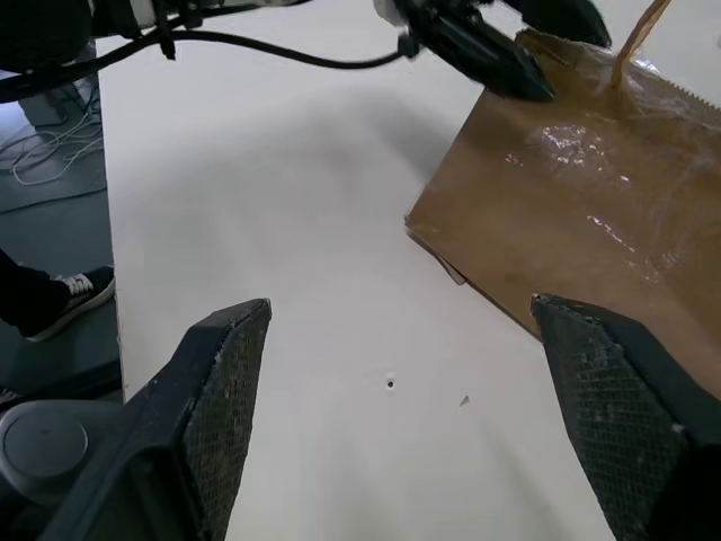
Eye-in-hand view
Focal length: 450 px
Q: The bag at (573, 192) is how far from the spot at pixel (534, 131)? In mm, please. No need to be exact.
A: 38
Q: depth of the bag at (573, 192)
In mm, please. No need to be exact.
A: 231
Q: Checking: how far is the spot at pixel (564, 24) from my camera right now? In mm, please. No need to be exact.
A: 215
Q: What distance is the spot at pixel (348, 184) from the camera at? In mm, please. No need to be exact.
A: 343
